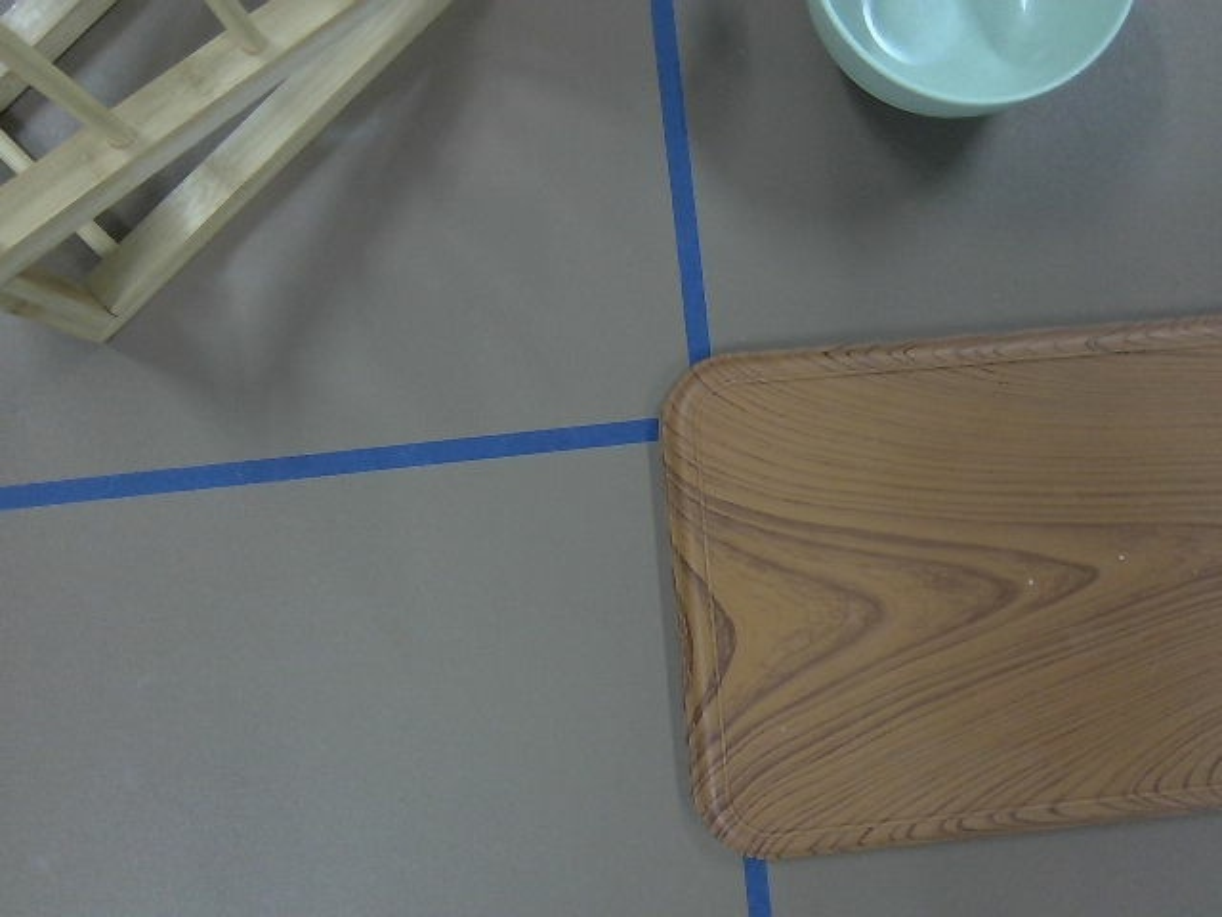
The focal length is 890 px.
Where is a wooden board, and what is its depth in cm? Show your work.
Location: (948, 545)
Edges: (939, 343), (978, 834)
Apparent span = √((978 - 939)² + (834 - 343)²) = 493 px
Physical span ≈ 21.2 cm
Distance from the camera = focal length · physical span / apparent span = 890 · 21.2 / 493 = 38.3 cm
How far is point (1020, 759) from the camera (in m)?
0.382
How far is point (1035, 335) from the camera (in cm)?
38.9
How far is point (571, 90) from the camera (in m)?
0.395
